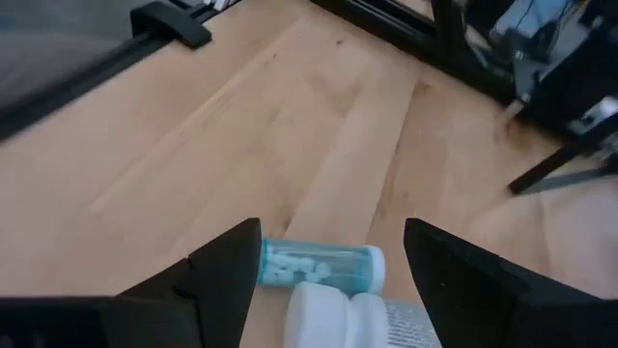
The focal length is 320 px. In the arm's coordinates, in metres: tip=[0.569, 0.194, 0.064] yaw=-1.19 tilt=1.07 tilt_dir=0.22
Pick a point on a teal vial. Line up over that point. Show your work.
Teal vial: at (319, 266)
Where the gripper would land: (291, 288)
Error right in the picture ~ 0.013 m
Error up in the picture ~ 0.011 m
Picture right, in the arm's axes = (cos(yaw), sin(yaw)) = (cos(-1.19), sin(-1.19)) = (0.372, -0.928)
Picture up, in the arm's axes = (-sin(yaw), cos(yaw)) = (0.928, 0.372)
Move = error right * picture right + error up * picture up = 0.013 * (0.372, -0.928) + 0.011 * (0.928, 0.372) = (0.015, -0.008) m
Goal = tip + move = (0.569, 0.194) + (0.015, -0.008) = (0.584, 0.186) m
Distance to move = sqrt(0.015**2 + (-0.008)**2) = 0.017 m
Lined up before the move (within 0.02 m)? 0.017 < 0.02, so yes
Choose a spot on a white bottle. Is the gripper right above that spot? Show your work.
White bottle: at (347, 308)
Where the gripper would land: (291, 288)
Error right in the picture ~ 0.021 m
Error up in the picture ~ -0.013 m
Picture right, in the arm's axes = (cos(yaw), sin(yaw)) = (cos(-1.19), sin(-1.19)) = (0.372, -0.928)
Picture up, in the arm's axes = (-sin(yaw), cos(yaw)) = (0.928, 0.372)
Move = error right * picture right + error up * picture up = 0.021 * (0.372, -0.928) + (-0.013) * (0.928, 0.372) = (-0.004, -0.024) m
Goal = tip + move = (0.569, 0.194) + (-0.004, -0.024) = (0.565, 0.170) m
Distance to move = sqrt((-0.004)**2 + (-0.024)**2) = 0.024 m
Lined up (within 0.02 m)? 0.024 >= 0.02, so no
